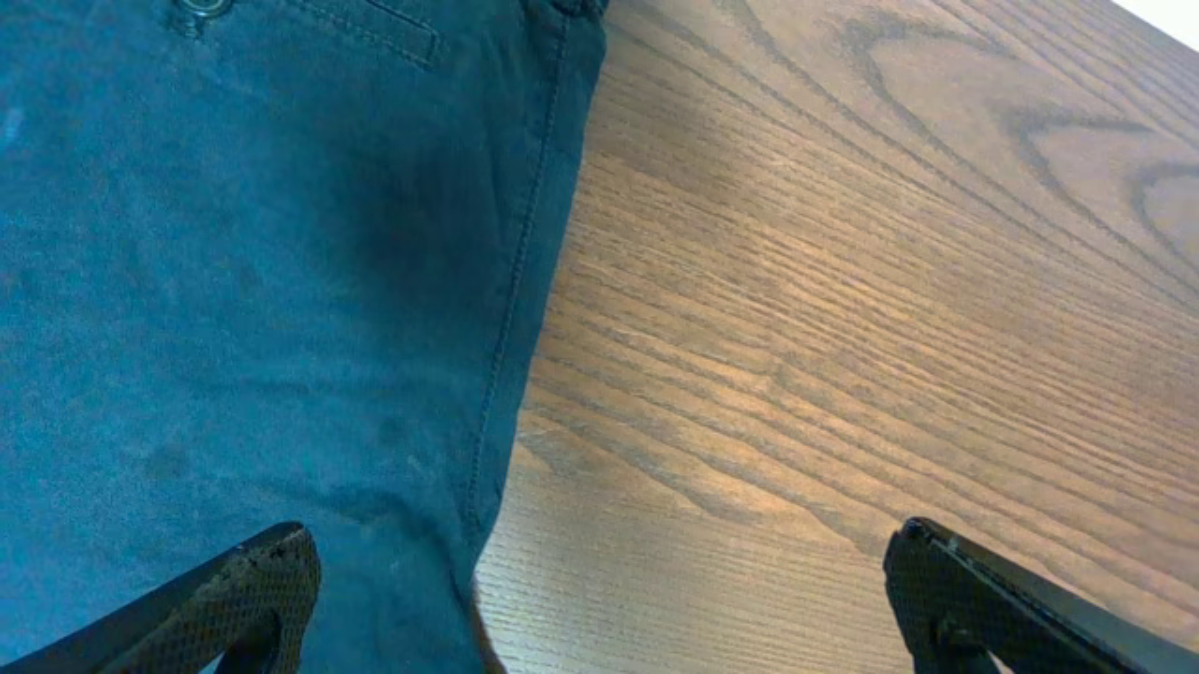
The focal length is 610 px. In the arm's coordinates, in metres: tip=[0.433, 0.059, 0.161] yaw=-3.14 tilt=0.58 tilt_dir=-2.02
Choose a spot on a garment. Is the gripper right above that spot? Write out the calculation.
Garment: pixel (289, 161)
Going straight down, the gripper lands at: (493, 442)
Offset right in the picture ≈ -0.070 m
Offset up in the picture ≈ 0.093 m
Picture right, in the arm's axes = (cos(yaw), sin(yaw)) = (cos(-3.14), sin(-3.14)) = (-1.000, -0.002)
Picture up, in the arm's axes = (-sin(yaw), cos(yaw)) = (0.002, -1.000)
Move = offset right * picture right + offset up * picture up = -0.070 * (-1.000, -0.002) + 0.093 * (0.002, -1.000) = (0.070, -0.093) m
Goal = tip + move = (0.433, 0.059) + (0.070, -0.093) = (0.503, -0.034) m
Length of the move = sqrt(0.070^2 + (-0.093)^2) = 0.116 m
Lined up (within 0.02 m)? 0.116 >= 0.02, so no
